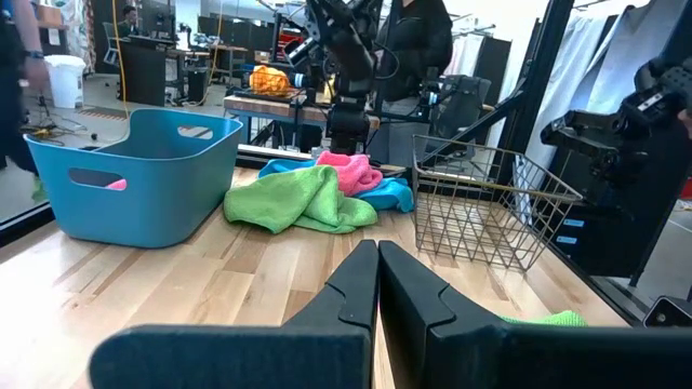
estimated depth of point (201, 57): 4.92 m
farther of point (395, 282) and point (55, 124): point (55, 124)
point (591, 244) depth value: 0.85 m
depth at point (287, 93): 1.96 m
